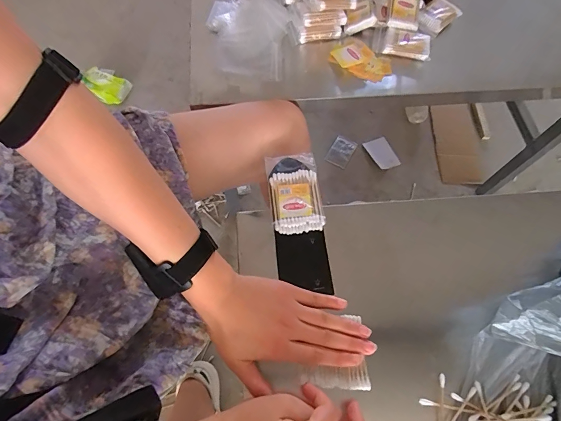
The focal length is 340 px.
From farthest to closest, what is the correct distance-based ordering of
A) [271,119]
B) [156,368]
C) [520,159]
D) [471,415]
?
[520,159] > [271,119] > [156,368] > [471,415]

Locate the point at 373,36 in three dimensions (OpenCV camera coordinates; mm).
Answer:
(166, -309, 602)

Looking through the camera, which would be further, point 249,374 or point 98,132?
point 249,374

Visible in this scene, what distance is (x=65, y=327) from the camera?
37.2 cm

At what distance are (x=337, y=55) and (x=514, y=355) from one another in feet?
1.546

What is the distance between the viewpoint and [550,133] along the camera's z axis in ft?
2.517

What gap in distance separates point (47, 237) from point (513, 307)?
1.549ft

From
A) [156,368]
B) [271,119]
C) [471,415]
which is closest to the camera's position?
[471,415]

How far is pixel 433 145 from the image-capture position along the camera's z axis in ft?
3.606

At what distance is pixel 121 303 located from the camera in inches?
15.59

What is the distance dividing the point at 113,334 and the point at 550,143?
95.3cm

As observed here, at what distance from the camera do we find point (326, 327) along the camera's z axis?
0.350 metres

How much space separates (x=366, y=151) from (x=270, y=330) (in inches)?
32.45

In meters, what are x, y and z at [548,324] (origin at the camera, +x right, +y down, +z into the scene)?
(0.252, 0.107, 0.315)

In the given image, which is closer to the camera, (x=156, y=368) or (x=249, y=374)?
(x=249, y=374)

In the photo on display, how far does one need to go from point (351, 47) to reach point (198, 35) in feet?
0.832

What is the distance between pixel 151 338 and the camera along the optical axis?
17.22 inches

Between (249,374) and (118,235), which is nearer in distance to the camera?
(249,374)

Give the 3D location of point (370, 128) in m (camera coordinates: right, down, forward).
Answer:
(0.308, -0.281, 1.157)

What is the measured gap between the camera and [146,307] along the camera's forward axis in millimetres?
394

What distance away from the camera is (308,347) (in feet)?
1.120

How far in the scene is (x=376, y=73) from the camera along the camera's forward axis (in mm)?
544
